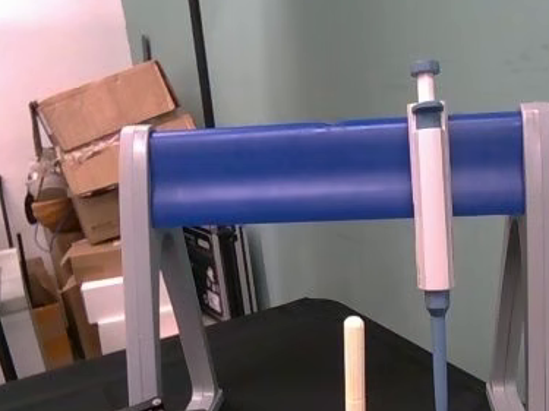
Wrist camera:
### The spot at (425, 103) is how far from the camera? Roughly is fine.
about 0.36 meters

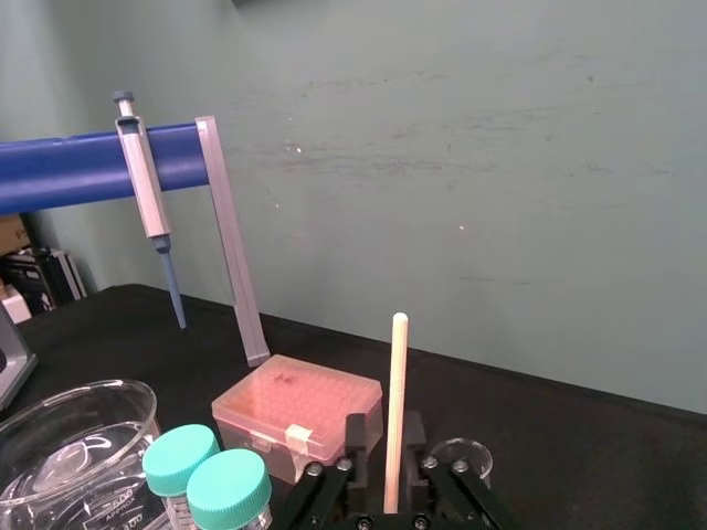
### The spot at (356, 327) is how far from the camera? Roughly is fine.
about 0.93 meters

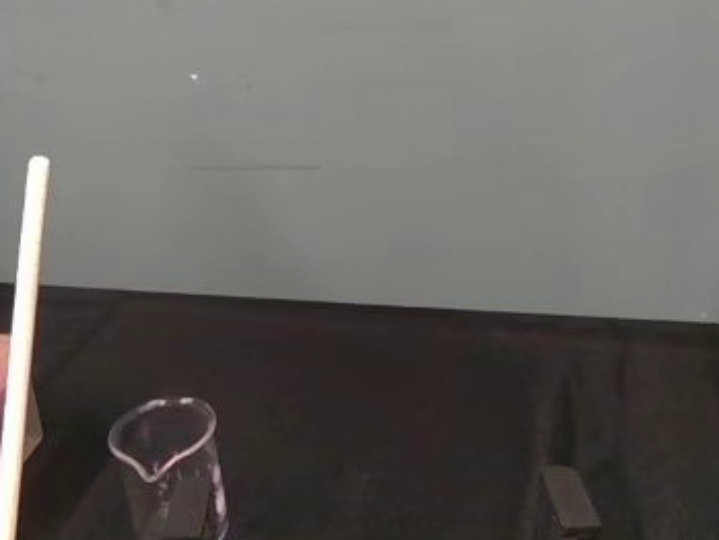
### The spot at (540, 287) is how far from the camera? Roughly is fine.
about 0.75 meters

